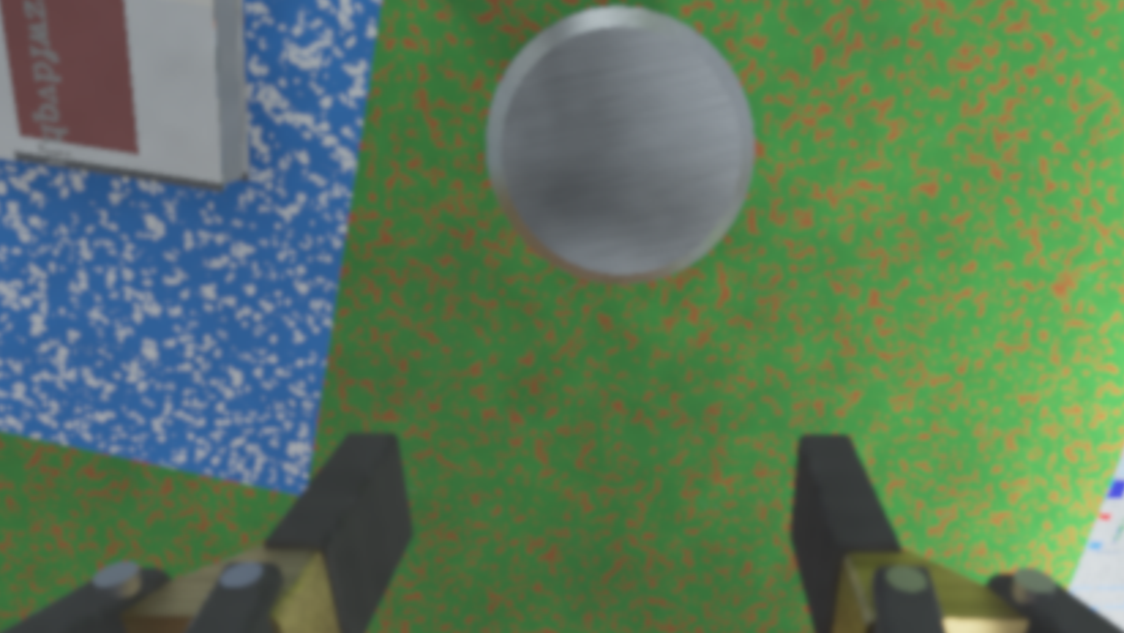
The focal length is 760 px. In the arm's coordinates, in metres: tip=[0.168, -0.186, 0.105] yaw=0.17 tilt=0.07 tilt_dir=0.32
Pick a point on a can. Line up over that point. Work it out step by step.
Can: at (620, 145)
Spot straight below the gripper: (602, 225)
Gap right in the picture ≈ 0.006 m
Gap up in the picture ≈ 0.047 m
Picture right, in the arm's axes = (cos(yaw), sin(yaw)) = (cos(0.17), sin(0.17)) = (0.986, 0.169)
Picture up, in the arm's axes = (-sin(yaw), cos(yaw)) = (-0.169, 0.986)
Move = gap right * picture right + gap up * picture up = 0.006 * (0.986, 0.169) + 0.047 * (-0.169, 0.986) = (-0.002, 0.047) m
Target = tip + move = (0.168, -0.186) + (-0.002, 0.047) = (0.166, -0.139) m
Length of the move = sqrt((-0.002)^2 + 0.047^2) = 0.047 m
Lined up before moving (within 0.02 m)? 0.047 >= 0.02, so no
